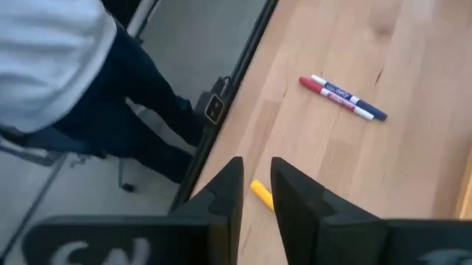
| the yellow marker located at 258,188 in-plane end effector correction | 2 centimeters right, 15 centimeters down. |
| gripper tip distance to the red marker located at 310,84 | 34 centimeters. |
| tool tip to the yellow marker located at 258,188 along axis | 21 centimeters. |
